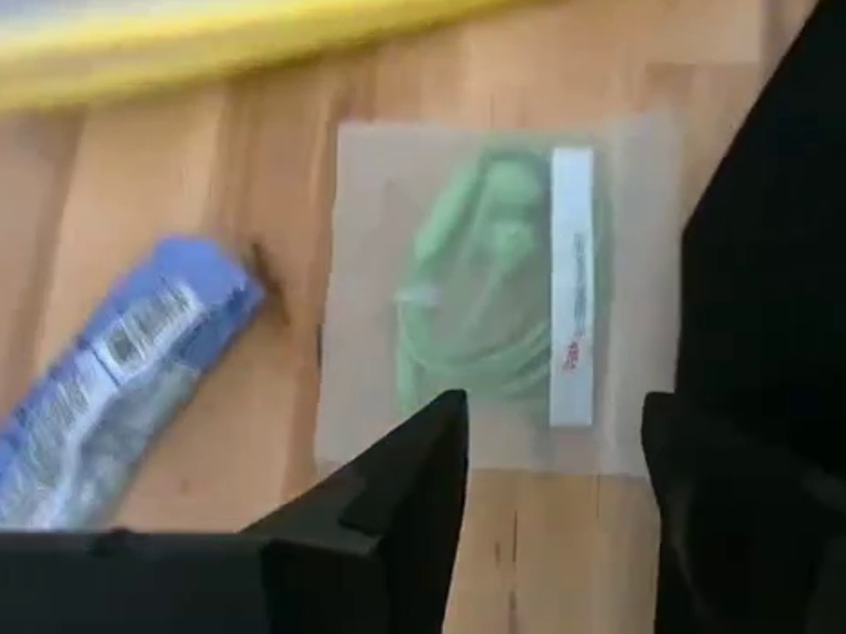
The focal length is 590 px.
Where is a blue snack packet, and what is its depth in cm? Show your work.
Pixel: (69, 445)
Opposite edges: (52, 365), (152, 437)
Apparent size = sqrt((152 - 52)**2 + (437 - 365)**2) = 123 px
Physical size ~ 3.2 cm
Distance = focal length * physical size / apparent size = 590 * 3.2 / 123 = 15.3 cm
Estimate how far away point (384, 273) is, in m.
0.173
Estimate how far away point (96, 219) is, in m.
0.186
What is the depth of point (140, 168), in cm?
18.8
